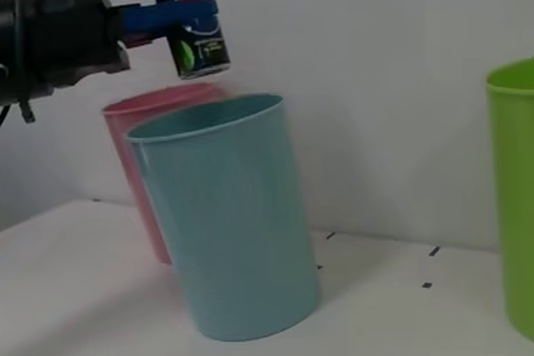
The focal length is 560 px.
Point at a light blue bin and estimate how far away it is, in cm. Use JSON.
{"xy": [229, 218], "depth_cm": 51.5}
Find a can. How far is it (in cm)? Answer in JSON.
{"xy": [191, 30], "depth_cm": 45.0}
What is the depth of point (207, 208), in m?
0.51
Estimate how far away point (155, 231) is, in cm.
74.8
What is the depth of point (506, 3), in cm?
48.8
